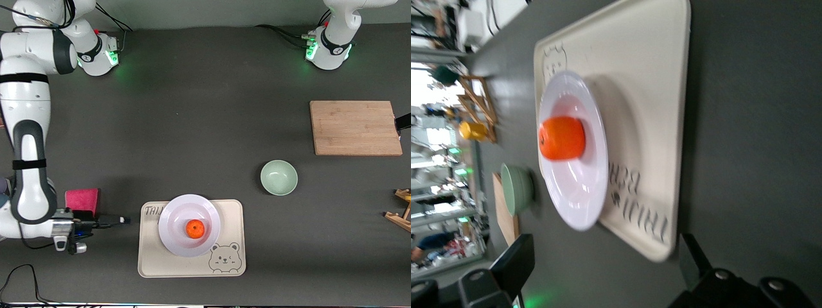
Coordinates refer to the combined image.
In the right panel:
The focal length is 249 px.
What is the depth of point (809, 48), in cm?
14.2
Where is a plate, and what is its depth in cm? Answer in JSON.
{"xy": [591, 186], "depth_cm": 36.6}
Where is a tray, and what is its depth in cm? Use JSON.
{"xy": [648, 95], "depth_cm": 25.1}
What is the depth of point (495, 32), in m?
0.788
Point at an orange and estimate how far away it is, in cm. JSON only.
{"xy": [562, 137], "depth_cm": 34.2}
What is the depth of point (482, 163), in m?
1.409
